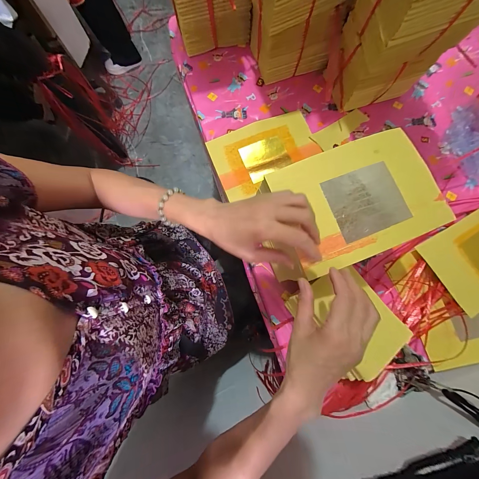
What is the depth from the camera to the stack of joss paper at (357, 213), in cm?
30.0
